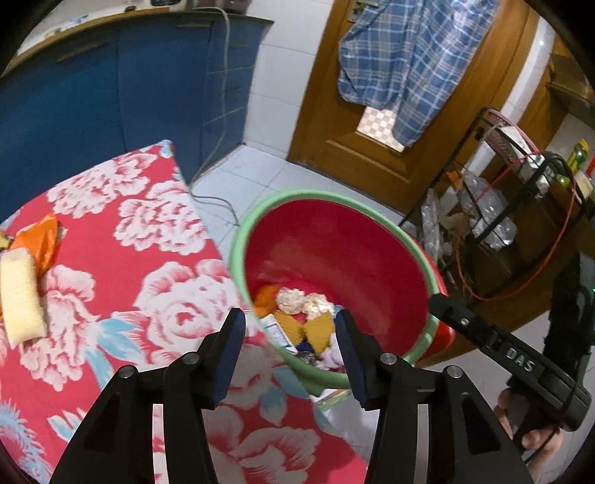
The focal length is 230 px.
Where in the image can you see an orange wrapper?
[41, 238]

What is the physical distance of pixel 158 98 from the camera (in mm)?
512

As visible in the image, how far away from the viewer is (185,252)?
0.624ft

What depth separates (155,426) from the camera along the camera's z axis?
104 mm

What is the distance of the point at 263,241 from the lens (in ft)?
0.977

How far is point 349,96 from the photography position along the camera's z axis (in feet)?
2.743

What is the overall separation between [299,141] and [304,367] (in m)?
1.197

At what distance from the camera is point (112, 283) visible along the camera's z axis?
154 mm

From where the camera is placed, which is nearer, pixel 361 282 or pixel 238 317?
pixel 238 317

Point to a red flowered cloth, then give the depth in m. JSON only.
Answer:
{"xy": [130, 260], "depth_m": 0.170}

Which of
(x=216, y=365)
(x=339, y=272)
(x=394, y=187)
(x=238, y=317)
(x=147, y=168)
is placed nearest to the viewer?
(x=216, y=365)

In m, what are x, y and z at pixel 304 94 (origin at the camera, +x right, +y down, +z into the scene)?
(0.056, -0.779, 0.921)

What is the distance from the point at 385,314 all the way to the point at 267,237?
22.1 cm

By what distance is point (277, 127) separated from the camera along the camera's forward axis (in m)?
1.124

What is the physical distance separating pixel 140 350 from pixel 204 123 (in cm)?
97.3

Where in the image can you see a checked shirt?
[409,56]

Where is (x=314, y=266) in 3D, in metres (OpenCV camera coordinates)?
(0.039, 0.022, 0.413)

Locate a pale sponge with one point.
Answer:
(18, 298)

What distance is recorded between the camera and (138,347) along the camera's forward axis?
0.134m

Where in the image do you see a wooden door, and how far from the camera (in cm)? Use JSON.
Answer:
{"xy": [323, 123], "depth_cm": 101.0}

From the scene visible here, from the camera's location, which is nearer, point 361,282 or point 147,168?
point 147,168

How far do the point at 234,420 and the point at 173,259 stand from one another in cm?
14.0
